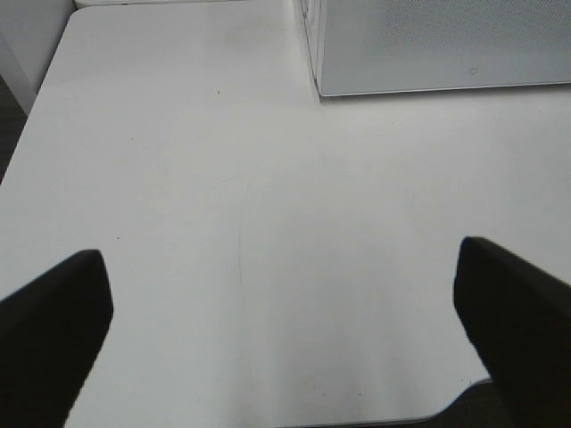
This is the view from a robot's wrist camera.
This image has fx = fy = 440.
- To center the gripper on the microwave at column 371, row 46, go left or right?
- Right.
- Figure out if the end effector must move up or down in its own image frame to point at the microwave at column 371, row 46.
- Up.
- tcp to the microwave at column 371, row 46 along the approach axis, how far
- 39.8 centimeters.
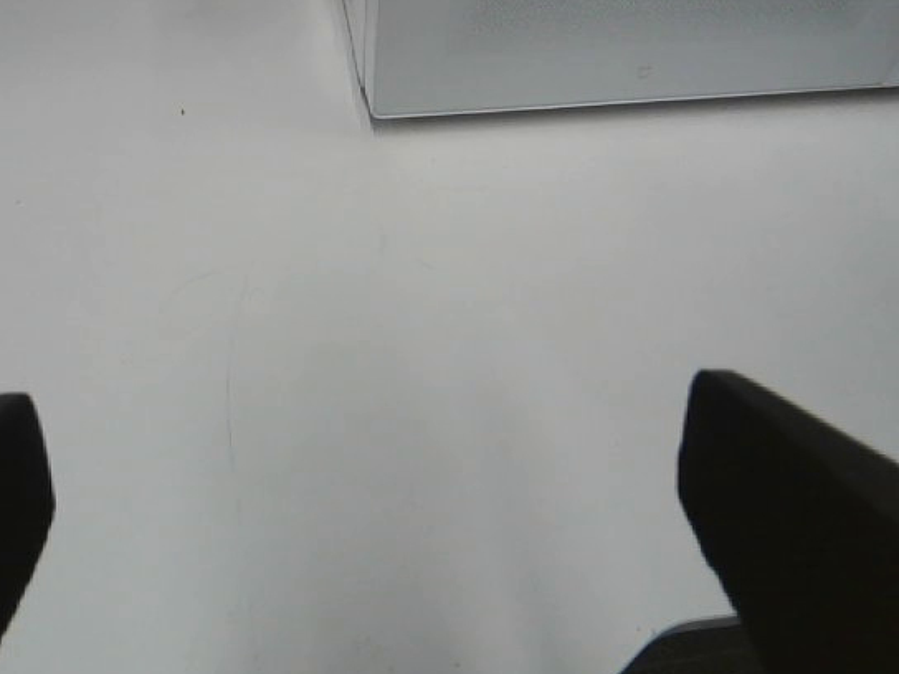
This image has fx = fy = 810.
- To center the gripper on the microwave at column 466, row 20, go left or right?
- Right.
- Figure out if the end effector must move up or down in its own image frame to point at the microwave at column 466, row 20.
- Up.
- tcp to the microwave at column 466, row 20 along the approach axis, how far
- 40.3 centimeters.
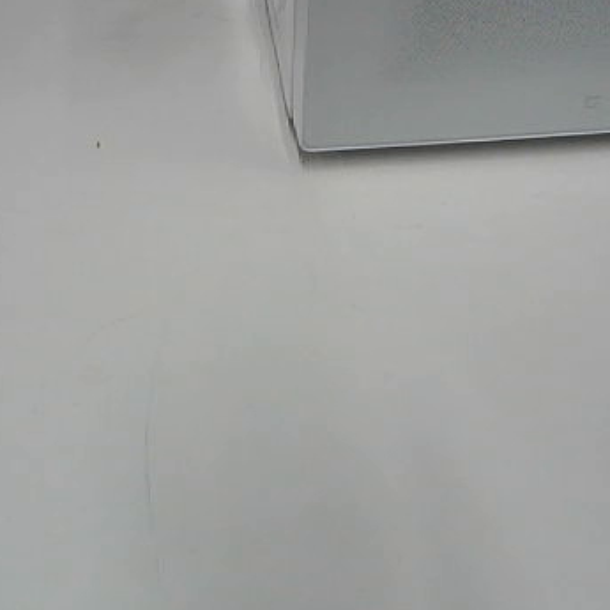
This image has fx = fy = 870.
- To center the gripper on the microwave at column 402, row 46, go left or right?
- Right.
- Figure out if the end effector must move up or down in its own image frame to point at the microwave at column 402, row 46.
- Up.
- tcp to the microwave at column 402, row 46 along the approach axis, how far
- 40.4 centimeters.
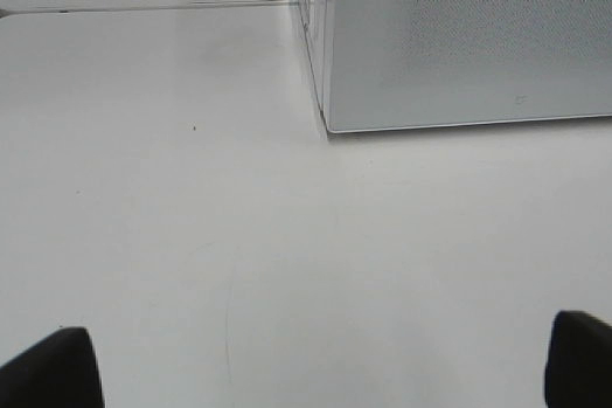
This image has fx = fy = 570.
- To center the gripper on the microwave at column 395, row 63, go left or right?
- Right.
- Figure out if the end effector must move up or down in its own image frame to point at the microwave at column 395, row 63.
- Up.
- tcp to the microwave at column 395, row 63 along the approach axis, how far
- 40.4 centimeters.
